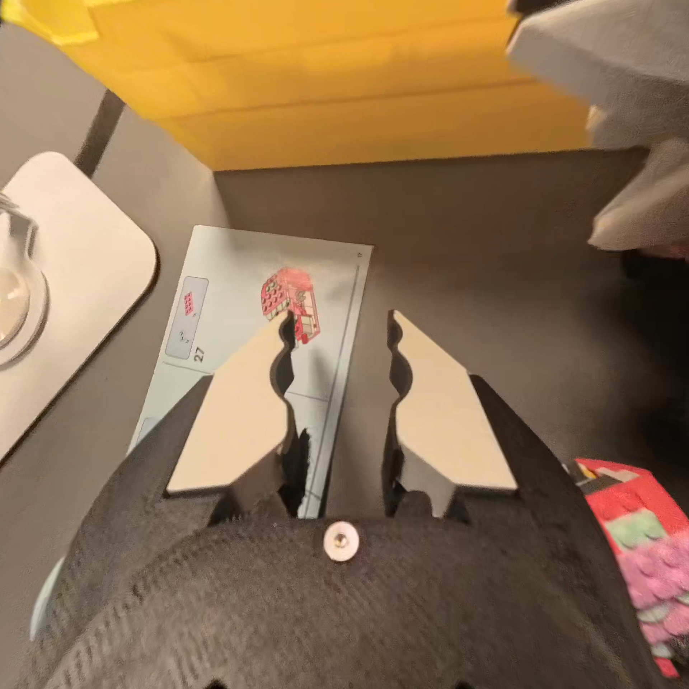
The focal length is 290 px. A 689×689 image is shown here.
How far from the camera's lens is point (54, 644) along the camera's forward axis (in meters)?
0.042

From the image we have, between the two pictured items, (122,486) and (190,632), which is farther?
(122,486)

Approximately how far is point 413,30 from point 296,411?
176 millimetres

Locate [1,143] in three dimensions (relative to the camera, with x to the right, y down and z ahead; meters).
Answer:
(-0.293, -0.172, 0.247)

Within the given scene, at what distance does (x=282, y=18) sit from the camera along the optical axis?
10.4 centimetres

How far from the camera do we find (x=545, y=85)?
124mm

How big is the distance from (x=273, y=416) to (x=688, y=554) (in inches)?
5.65

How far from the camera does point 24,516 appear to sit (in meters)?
0.193

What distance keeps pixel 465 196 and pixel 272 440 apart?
0.565 feet

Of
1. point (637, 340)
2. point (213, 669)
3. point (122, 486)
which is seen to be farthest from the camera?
point (637, 340)

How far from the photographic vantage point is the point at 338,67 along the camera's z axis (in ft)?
0.408

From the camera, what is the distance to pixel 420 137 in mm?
160

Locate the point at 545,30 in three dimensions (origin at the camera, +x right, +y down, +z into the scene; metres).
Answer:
(0.033, -0.052, 0.047)

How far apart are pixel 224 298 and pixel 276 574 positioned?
171 mm

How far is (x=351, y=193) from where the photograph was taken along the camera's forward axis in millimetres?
183

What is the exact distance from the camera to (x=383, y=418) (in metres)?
0.161

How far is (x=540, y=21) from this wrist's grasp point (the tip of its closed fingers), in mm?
116

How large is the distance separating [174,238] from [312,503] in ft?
0.644

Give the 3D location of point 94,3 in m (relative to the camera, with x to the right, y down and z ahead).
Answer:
(-0.086, -0.117, 0.099)

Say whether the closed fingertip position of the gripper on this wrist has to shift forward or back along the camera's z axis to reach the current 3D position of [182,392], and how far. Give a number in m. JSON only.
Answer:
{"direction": "forward", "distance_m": 0.032}

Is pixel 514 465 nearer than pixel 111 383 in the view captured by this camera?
Yes

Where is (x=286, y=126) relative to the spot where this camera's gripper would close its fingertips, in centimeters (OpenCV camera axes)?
(-3.2, -10.3, 0.4)

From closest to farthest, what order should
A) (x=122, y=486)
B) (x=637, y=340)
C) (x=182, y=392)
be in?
(x=122, y=486), (x=637, y=340), (x=182, y=392)

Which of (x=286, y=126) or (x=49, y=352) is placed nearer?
(x=286, y=126)

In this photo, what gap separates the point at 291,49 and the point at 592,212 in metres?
0.167

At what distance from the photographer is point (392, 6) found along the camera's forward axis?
10.1 centimetres

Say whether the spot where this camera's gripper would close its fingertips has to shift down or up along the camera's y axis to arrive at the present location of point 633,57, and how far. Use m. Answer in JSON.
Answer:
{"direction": "up", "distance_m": 0.030}
